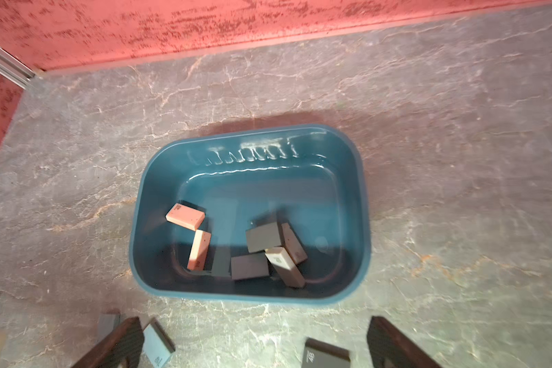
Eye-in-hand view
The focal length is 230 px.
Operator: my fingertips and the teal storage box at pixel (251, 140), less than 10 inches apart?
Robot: Yes
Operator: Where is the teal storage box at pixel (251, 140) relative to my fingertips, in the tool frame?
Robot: 0.2 inches left, 1.1 inches up and 8.0 inches forward
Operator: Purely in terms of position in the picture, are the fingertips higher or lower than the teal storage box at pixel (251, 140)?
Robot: Lower
